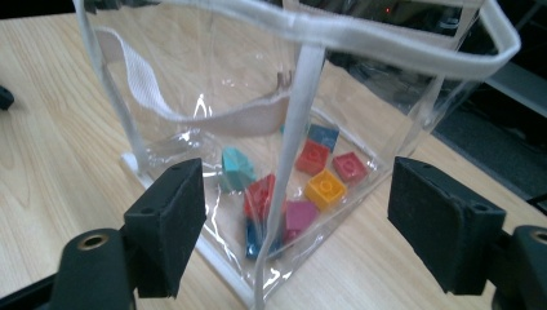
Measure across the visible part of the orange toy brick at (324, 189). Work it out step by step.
Physical size: about 3.7 cm
Edges: (312, 177), (337, 202)
Size in pixels = sqrt((337 - 312)^2 + (202 - 177)^2) = 35 px
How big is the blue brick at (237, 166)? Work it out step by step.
Physical size: about 4.1 cm
Edges: (237, 150), (237, 190)
Size in pixels = 190 - 150 = 40 px
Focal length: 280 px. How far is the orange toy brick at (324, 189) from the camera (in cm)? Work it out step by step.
Distance from the camera = focal length * physical size / size in pixels = 280 * 3.7 / 35 = 29.6 cm
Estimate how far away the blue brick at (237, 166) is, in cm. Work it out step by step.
Distance from the camera = focal length * physical size / size in pixels = 280 * 4.1 / 40 = 28.7 cm
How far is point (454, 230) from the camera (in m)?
0.07
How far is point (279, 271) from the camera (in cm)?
24.6
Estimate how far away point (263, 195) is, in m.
0.27
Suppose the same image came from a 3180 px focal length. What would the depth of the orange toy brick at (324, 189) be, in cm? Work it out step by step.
Distance from the camera = focal length * physical size / size in pixels = 3180 * 3.7 / 35 = 336.2 cm
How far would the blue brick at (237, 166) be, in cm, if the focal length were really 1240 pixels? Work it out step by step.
Distance from the camera = focal length * physical size / size in pixels = 1240 * 4.1 / 40 = 127.1 cm
